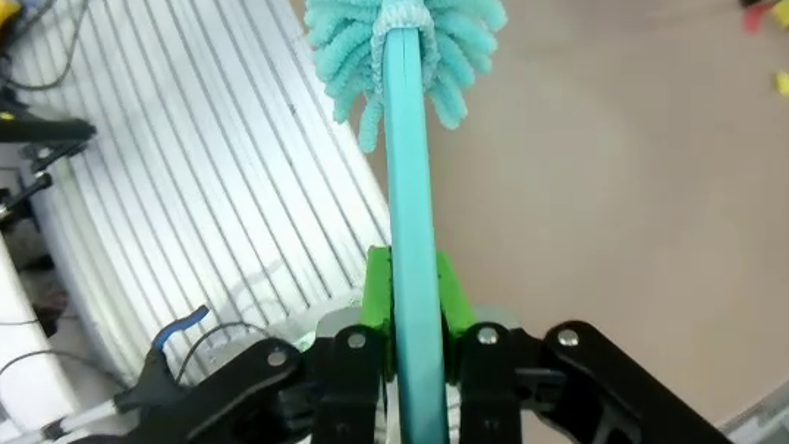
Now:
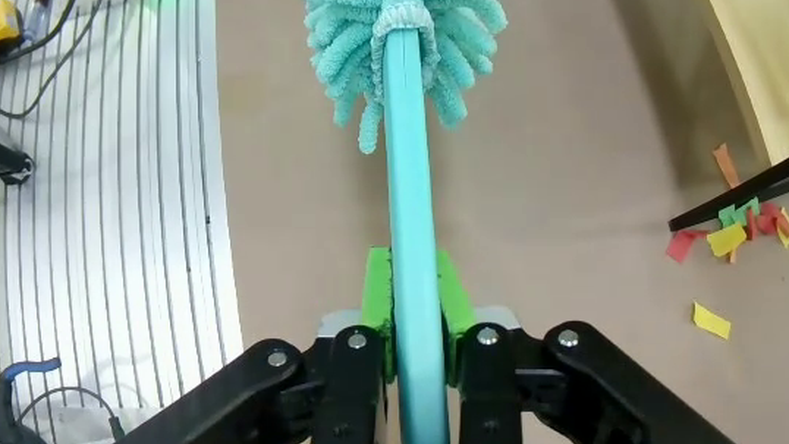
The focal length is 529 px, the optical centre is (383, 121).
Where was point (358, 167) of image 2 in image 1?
hidden
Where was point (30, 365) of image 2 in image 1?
[180, 324]
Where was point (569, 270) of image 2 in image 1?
[669, 61]
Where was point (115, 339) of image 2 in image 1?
[240, 259]
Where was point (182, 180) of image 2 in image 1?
[252, 80]
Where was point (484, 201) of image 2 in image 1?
[578, 13]
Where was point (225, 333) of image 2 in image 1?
[348, 212]
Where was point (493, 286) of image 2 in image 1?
[608, 91]
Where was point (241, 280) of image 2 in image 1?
[371, 156]
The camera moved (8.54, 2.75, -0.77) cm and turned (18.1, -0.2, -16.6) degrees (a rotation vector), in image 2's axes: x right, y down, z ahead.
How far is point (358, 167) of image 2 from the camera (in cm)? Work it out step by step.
In image 1: hidden, so can't triangulate
Depth by eye ≈ 46.2 cm
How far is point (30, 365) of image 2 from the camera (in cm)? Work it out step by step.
In image 1: (180, 324)
Lens distortion: too large to triangulate
Depth by eye ≈ 42.2 cm
